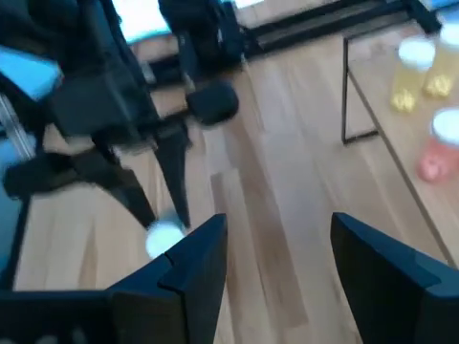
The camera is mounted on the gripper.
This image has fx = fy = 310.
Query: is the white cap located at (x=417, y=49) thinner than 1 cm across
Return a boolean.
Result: False
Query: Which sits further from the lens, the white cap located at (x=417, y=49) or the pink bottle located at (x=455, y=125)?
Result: The white cap.
